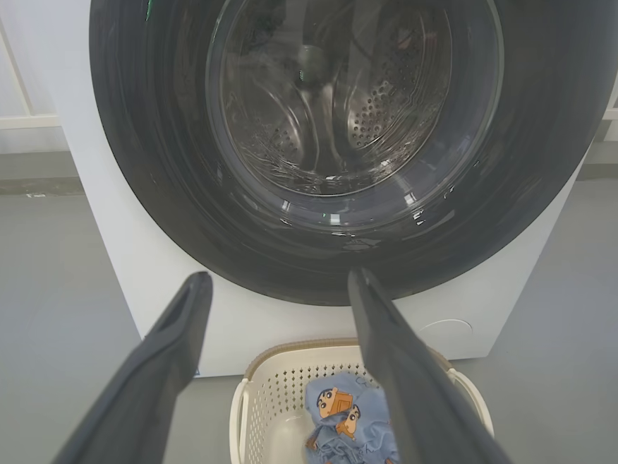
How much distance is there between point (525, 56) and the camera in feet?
1.038

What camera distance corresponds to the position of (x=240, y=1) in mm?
295

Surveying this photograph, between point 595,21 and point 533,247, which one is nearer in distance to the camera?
point 595,21

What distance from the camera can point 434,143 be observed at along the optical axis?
0.420 meters

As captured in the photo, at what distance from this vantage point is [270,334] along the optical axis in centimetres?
53.0

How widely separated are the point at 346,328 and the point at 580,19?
1.462 feet

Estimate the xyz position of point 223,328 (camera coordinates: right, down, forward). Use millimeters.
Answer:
(-125, 141, 512)

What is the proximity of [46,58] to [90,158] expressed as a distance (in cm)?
9.9

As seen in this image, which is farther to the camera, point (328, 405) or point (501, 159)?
point (328, 405)

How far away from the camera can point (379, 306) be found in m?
0.093

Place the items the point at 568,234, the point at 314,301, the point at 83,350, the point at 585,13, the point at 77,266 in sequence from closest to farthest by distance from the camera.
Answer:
1. the point at 585,13
2. the point at 314,301
3. the point at 83,350
4. the point at 77,266
5. the point at 568,234

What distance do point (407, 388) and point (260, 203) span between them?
345 mm

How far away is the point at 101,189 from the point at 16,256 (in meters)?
0.677

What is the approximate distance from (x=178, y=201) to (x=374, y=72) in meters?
0.256

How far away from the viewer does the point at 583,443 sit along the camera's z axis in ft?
1.742

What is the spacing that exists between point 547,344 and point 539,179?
46.1cm

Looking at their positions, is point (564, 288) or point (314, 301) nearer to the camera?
point (314, 301)

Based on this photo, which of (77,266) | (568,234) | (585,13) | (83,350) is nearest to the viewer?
(585,13)

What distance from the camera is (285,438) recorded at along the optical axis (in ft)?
1.723

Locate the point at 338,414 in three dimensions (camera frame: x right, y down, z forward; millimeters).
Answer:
(37, 237, 466)

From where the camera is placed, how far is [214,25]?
0.981ft

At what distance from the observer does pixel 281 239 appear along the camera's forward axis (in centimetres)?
40.5

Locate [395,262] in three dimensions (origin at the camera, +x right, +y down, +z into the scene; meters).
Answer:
(0.102, 0.036, 0.426)
